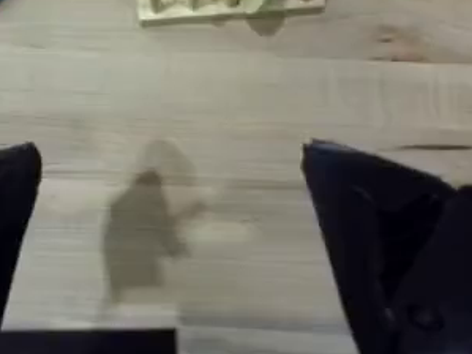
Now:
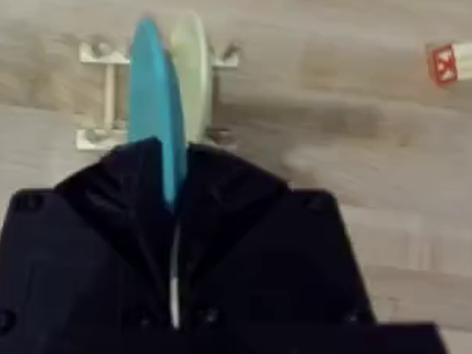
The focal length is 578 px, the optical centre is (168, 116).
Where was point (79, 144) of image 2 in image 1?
[142, 15]
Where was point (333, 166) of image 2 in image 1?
[442, 21]
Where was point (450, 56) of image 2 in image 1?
out of view
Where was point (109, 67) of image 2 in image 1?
out of view
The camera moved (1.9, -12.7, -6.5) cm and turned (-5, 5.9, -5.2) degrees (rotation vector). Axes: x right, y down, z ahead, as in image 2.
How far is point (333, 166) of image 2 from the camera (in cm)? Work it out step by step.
Match in image 1: (442, 21)
Lens distortion: small
Without the rotation = (442, 21) rotated by (5, -5.9, 5.2) degrees = (385, -4)
Disparity in y = -4 - 166 = -170 px
Pixels from centre = -4 - 116 = -120 px
Depth = (focal length · move down - pixels from centre · move ahead) / disparity = (578 · (-12.7) - (-120) · (-6.5)) / (-170) = (-7340.6 - 780) / (-170) = -8120.6 / (-170) = 47.8 cm
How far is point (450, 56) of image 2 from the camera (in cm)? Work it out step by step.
Match in image 1: out of view, so can't triangulate
Depth by eye ≈ 46.5 cm
